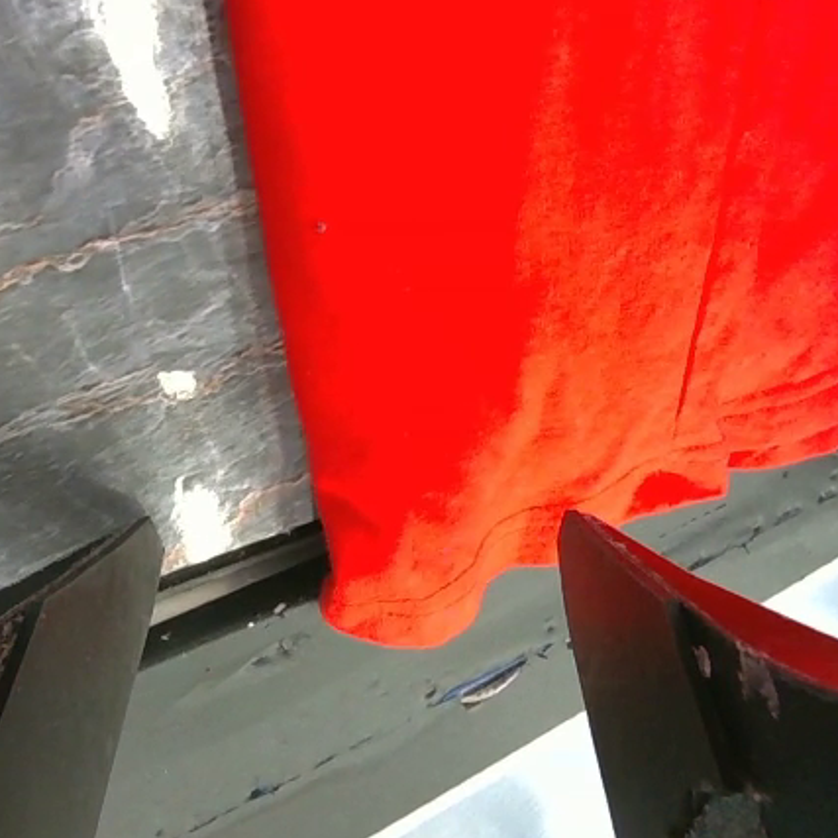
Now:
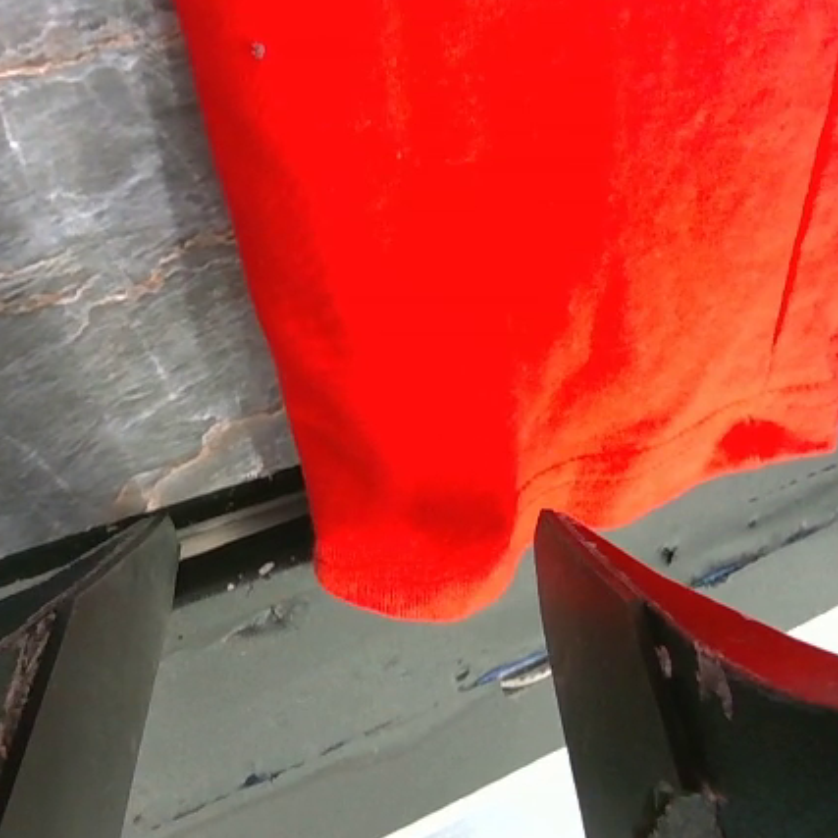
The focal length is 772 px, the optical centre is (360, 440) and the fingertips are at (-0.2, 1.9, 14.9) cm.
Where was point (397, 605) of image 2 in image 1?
[390, 635]
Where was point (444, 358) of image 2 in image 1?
[432, 437]
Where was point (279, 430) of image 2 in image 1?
[299, 495]
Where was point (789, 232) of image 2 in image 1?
[688, 331]
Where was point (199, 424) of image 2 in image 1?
[238, 493]
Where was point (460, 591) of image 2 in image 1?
[440, 622]
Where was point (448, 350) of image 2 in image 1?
[436, 431]
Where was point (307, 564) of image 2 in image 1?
[312, 603]
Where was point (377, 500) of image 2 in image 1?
[378, 549]
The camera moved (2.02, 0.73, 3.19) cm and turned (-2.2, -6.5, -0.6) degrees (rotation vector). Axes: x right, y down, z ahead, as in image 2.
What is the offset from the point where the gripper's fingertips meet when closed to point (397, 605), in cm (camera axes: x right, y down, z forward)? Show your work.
Match in image 1: (390, 635)
Lens distortion: small
Corrected for the turn = (390, 635) rotated by (2.2, 6.5, 0.6) degrees = (476, 606)
Parallax in x = 476 - 397 = 79 px
Pixels from centre = 476 - 360 = 116 px
Depth = (focal length * move right - pixels from centre * move ahead) / parallax = (772 * 2.02 - 116 * 3.19) / 79 = (1559.44 - 370.04) / 79 = 1189.4 / 79 = 15.1 cm
Right of the camera = (x - centre x) * depth / focal length = (397 - 360) * 15.1 / 772 = 0.7 cm
Down from the camera = (y - centre y) * depth / focal length = (605 - 440) * 15.1 / 772 = 3.2 cm
From the fingertips = (right, down, depth) - fingertips = (0.7, 3.2, 15.1) - (-0.2, 1.9, 14.9) = (0.9, 1.3, 0.2) cm
Between the fingers? maybe
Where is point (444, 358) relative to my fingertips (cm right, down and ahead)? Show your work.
Match in image 1: (432, 437)
Lens distortion: small
Corrected for the turn = (432, 437) rotated by (2.2, 6.5, 0.6) degrees = (522, 408)
Parallax in x = 522 - 444 = 78 px
Pixels from centre = 522 - 360 = 162 px
Depth = (focal length * move right - pixels from centre * move ahead) / parallax = (772 * 2.02 - 162 * 3.19) / 78 = (1559.44 - 516.78) / 78 = 1042.66 / 78 = 13.4 cm
Right of the camera = (x - centre x) * depth / focal length = (444 - 360) * 13.4 / 772 = 1.5 cm
Down from the camera = (y - centre y) * depth / focal length = (358 - 440) * 13.4 / 772 = -1.4 cm
From the fingertips = (right, down, depth) - fingertips = (1.5, -1.4, 13.4) - (-0.2, 1.9, 14.9) = (1.7, -3.3, -1.5) cm
Between the fingers? no
